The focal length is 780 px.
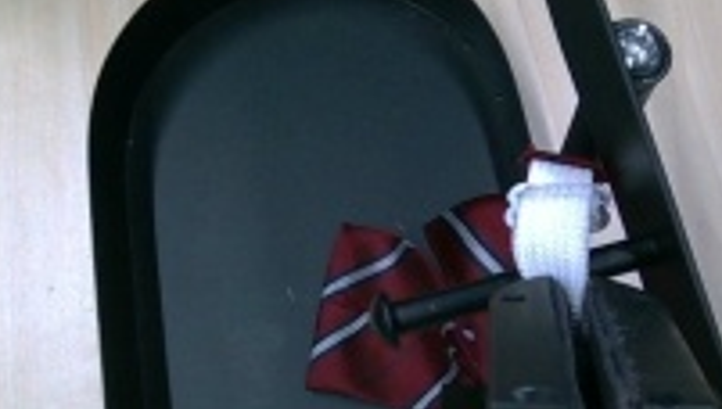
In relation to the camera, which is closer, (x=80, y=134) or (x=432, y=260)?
(x=432, y=260)

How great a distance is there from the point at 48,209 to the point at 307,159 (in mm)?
98

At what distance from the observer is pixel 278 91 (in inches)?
12.74

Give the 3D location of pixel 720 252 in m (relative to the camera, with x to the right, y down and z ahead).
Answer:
(0.141, 0.018, 0.289)

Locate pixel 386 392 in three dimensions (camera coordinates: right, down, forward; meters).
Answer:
(0.009, 0.067, 0.274)

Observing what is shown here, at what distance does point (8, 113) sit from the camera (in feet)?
1.089

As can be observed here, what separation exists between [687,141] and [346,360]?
16.3 cm

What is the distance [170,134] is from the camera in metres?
0.321

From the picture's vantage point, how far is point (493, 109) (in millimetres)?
310

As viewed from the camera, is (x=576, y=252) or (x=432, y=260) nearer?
(x=576, y=252)

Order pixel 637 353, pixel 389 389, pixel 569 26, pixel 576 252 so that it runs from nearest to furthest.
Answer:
pixel 637 353 → pixel 576 252 → pixel 569 26 → pixel 389 389

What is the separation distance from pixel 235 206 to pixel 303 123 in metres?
0.042

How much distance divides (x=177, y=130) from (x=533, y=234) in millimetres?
237

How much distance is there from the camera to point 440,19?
0.327 metres

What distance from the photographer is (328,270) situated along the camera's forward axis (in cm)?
29.4

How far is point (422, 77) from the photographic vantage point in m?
0.321

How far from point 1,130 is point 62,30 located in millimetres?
48

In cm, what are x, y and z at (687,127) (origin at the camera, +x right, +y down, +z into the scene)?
(13.4, -3.2, 30.9)

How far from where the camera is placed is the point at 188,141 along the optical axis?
319 millimetres

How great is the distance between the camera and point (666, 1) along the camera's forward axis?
13.00 inches

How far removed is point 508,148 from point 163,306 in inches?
5.55

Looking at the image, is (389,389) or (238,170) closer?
(389,389)

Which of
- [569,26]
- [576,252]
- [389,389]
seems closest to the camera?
[576,252]
